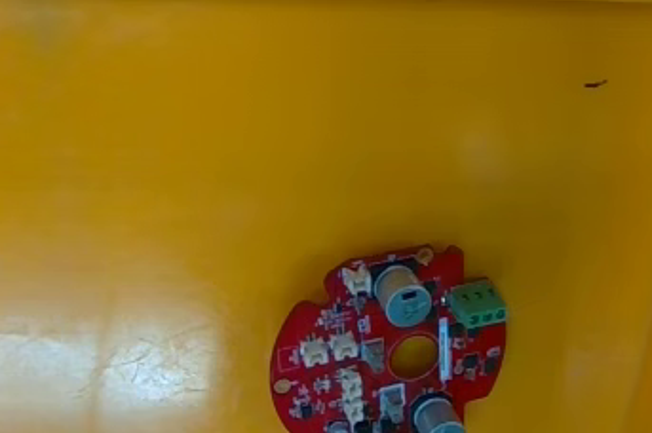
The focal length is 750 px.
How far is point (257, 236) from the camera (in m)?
0.26
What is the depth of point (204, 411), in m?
0.28
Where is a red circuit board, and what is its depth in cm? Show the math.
Pixel: (320, 371)
Opposite edges: (288, 427), (451, 303)
Size in pixels = √((451 − 288)² + (427 − 303)²) = 205 px
Physical size ≈ 7.5 cm
Distance from the camera = focal length × physical size ÷ size in pixels = 750 × 7.5 ÷ 205 = 27.4 cm
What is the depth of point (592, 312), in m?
0.28
